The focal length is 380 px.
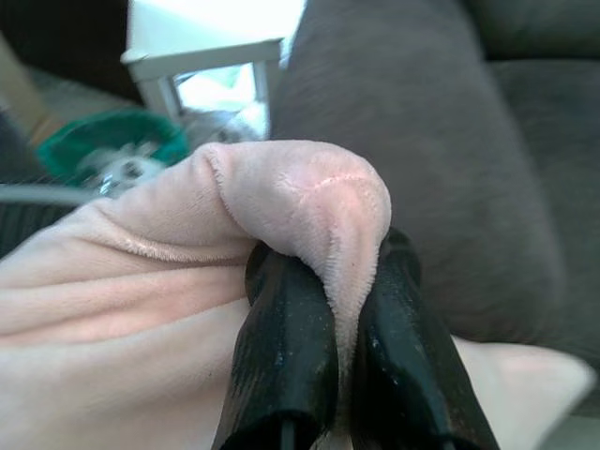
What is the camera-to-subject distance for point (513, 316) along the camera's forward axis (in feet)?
0.874

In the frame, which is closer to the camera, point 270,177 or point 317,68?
point 270,177

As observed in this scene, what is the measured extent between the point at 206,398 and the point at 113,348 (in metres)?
0.027

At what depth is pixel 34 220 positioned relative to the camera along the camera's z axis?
26.1 cm

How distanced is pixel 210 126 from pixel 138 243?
3.721 ft

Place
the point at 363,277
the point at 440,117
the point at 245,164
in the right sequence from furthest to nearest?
1. the point at 440,117
2. the point at 245,164
3. the point at 363,277

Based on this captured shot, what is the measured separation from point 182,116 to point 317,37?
0.893 metres

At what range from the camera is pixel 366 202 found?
6.8 cm

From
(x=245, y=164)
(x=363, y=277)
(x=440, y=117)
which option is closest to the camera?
(x=363, y=277)

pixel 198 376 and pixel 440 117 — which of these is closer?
pixel 198 376

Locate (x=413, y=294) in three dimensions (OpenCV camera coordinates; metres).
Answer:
(0.018, 0.012, 0.060)

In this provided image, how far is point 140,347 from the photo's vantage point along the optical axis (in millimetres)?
95

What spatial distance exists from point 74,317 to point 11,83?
0.956 meters

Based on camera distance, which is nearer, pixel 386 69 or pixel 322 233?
pixel 322 233

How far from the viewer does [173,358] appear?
0.094 m

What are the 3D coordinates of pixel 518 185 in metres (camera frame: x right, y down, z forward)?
(0.171, -0.028, 0.299)

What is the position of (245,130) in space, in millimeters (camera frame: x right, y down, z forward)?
(-178, -276, 1155)

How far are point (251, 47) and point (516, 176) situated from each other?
69.7cm

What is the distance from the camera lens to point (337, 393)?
0.205 feet

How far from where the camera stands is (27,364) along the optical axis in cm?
9.0

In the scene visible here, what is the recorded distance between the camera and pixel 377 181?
0.243 ft

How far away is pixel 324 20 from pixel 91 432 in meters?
0.456

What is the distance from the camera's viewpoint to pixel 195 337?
9.7cm
